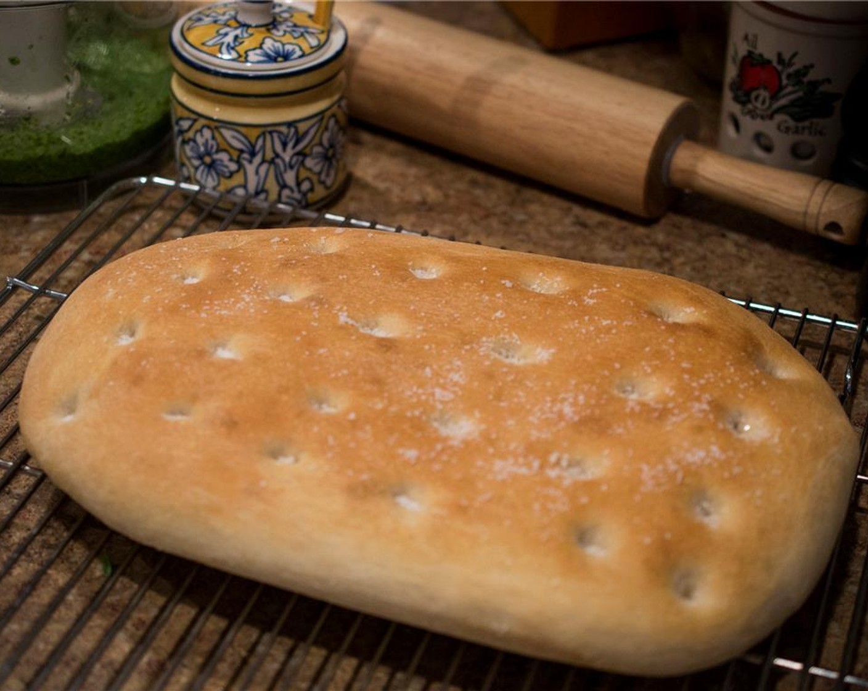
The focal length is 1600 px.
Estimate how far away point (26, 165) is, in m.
0.837
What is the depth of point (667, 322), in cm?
67.0
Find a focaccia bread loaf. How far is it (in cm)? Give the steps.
Position in the image: (451, 435)
Edge pixels: (32, 363), (840, 508)
Size in the image = sqrt((840 - 32)^2 + (508 - 363)^2) = 821 px
Actual size ≈ 32.0 cm
Depth = focal length * actual size / size in the image = 1600 * 32.0 / 821 = 62.4 cm
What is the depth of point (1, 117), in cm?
82.4
